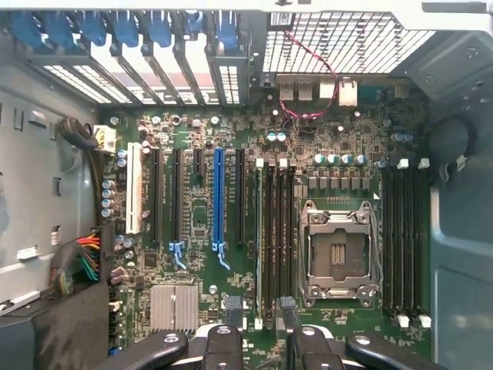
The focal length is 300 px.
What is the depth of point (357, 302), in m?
0.295
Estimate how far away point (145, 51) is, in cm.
19.3
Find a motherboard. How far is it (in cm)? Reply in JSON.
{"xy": [254, 131], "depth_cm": 30.1}
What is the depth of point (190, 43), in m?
0.194
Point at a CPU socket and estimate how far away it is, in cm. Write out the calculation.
Location: (340, 250)
Endpoints: (338, 210), (338, 298)
Apparent size = 298 - 210 = 88 px
Actual size: about 8.4 cm
Depth = focal length * actual size / apparent size = 300 * 8.4 / 88 = 28.6 cm
